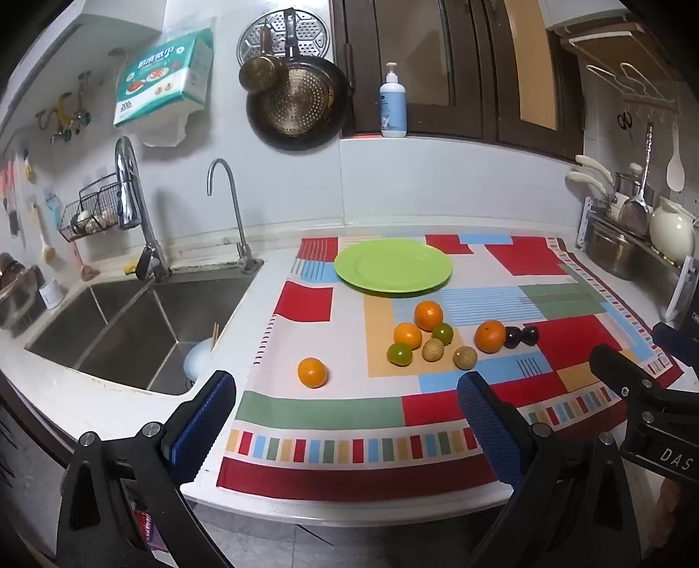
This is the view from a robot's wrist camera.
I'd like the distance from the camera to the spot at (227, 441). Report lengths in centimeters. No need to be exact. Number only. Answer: 21
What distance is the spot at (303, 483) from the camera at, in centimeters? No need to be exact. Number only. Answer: 19
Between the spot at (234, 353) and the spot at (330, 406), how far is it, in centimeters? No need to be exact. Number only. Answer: 16
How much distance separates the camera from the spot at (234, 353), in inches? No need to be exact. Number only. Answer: 13
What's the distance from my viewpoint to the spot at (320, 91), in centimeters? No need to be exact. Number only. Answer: 41
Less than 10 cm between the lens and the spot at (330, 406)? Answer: Nope
